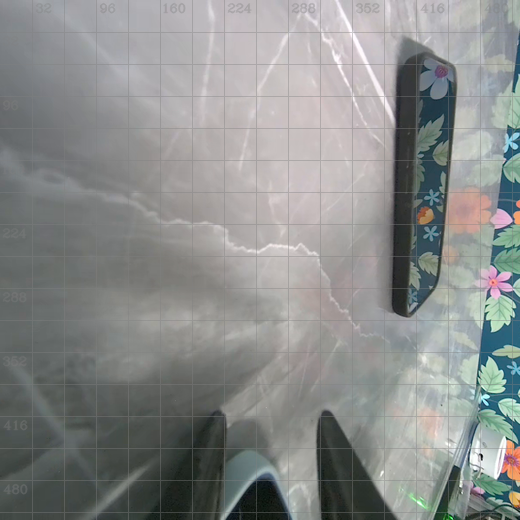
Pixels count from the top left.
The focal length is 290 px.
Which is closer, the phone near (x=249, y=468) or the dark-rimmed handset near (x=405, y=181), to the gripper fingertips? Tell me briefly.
The closer one is the phone.
